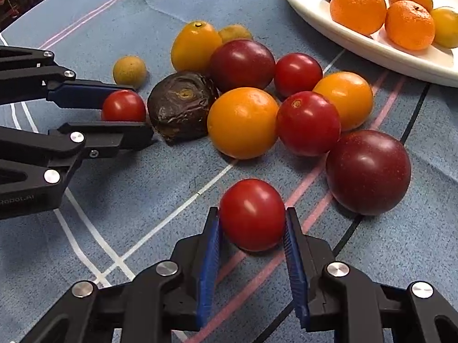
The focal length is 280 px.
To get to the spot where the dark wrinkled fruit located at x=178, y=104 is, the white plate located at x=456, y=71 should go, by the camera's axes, 17.1 centimetres left, 2.4 centimetres down and 1.2 centimetres forward.
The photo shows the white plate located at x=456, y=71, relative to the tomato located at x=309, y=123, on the right.
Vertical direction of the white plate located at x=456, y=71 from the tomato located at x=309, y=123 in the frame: up
